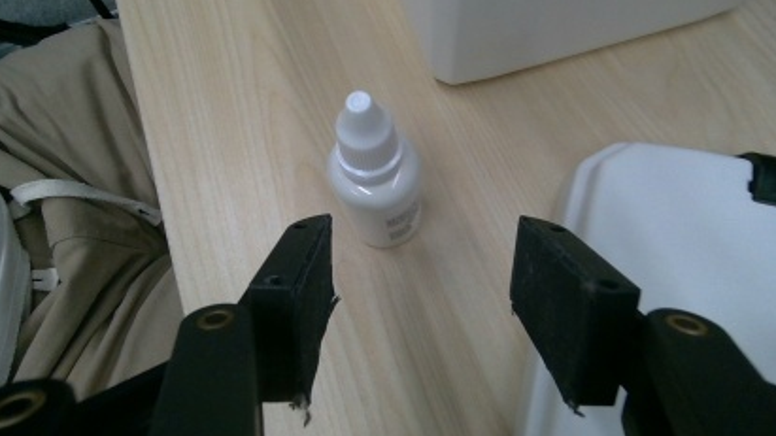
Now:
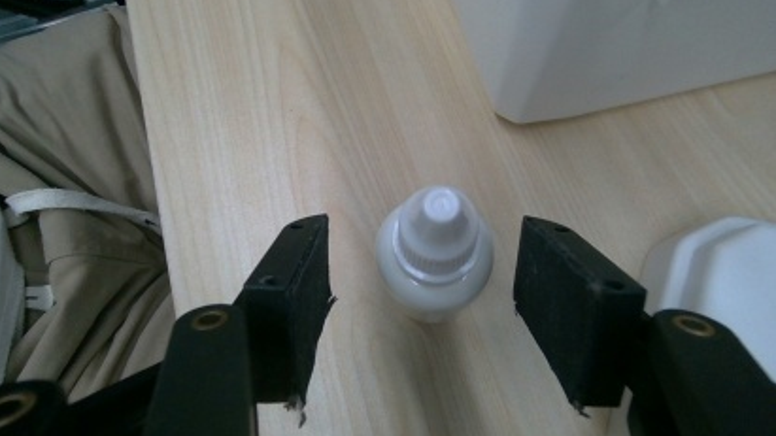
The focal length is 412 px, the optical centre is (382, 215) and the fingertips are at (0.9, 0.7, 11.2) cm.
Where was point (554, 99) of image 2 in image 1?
[475, 57]
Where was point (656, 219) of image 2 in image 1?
[569, 155]
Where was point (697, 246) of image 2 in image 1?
[591, 167]
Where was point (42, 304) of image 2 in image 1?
[47, 286]
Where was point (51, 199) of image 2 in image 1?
[53, 188]
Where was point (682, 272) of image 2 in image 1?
[580, 191]
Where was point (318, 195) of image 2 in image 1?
[289, 154]
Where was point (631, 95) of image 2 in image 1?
[542, 54]
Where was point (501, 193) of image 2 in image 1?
[442, 142]
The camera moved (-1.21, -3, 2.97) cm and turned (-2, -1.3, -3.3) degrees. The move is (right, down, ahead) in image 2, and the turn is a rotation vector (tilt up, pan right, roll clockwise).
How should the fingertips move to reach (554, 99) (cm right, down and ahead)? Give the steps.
Match in image 1: (475, 57)
Lens distortion: small
Corrected for the turn = (475, 57) rotated by (2, 1.3, 3.3) degrees = (496, 45)
Disparity in x = 496 - 554 = -58 px
Pixels from centre = 496 - 382 = 114 px
Depth = (focal length * move right - pixels from centre * move ahead) / disparity = (412 * (-1.21) - 114 * 2.97) / (-58) = (-498.52 - 338.58) / (-58) = -837.1 / (-58) = 14.4 cm
Right of the camera = (x - centre x) * depth / focal length = (554 - 382) * 14.4 / 412 = 6.0 cm
Down from the camera = (y - centre y) * depth / focal length = (99 - 215) * 14.4 / 412 = -4.1 cm
From the fingertips = (right, down, depth) - fingertips = (6.0, -4.1, 14.4) - (0.9, 0.7, 11.2) = (5.1, -4.8, 3.2) cm
Between the fingers? no
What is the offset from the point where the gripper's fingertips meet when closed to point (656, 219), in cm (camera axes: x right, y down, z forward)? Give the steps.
Match in image 1: (569, 155)
Lens distortion: small
Corrected for the turn = (569, 155) rotated by (2, 1.3, 3.3) degrees = (585, 151)
Disparity in x = 585 - 656 = -71 px
Pixels from centre = 585 - 382 = 203 px
Depth = (focal length * move right - pixels from centre * move ahead) / disparity = (412 * (-1.21) - 203 * 2.97) / (-71) = (-498.52 - 602.91) / (-71) = -1101.43 / (-71) = 15.5 cm
Right of the camera = (x - centre x) * depth / focal length = (656 - 382) * 15.5 / 412 = 10.3 cm
Down from the camera = (y - centre y) * depth / focal length = (219 - 215) * 15.5 / 412 = 0.2 cm
From the fingertips = (right, down, depth) - fingertips = (10.3, 0.2, 15.5) - (0.9, 0.7, 11.2) = (9.4, -0.5, 4.3) cm
Between the fingers? no
